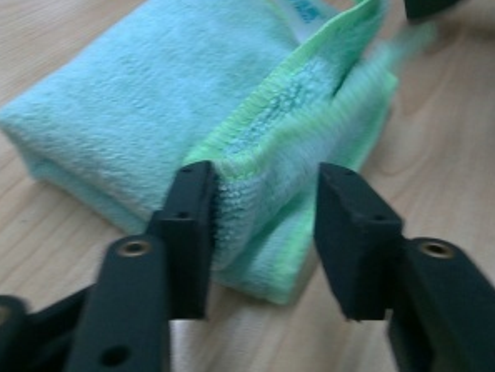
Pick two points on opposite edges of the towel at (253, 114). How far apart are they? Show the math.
True size ≈ 10.7 cm
Endpoints: (103, 33), (347, 166)
Apparent size = √((347 - 103)² + (166 - 33)²) = 278 px
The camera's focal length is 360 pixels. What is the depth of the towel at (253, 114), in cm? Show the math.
Depth = focal length × true size / apparent size = 360 × 10.7 / 278 = 13.9 cm
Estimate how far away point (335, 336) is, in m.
0.113
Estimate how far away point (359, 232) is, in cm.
7.4
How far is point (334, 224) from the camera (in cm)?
8.8
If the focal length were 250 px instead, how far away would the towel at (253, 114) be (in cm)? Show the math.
Depth = focal length × true size / apparent size = 250 × 10.7 / 278 = 9.6 cm
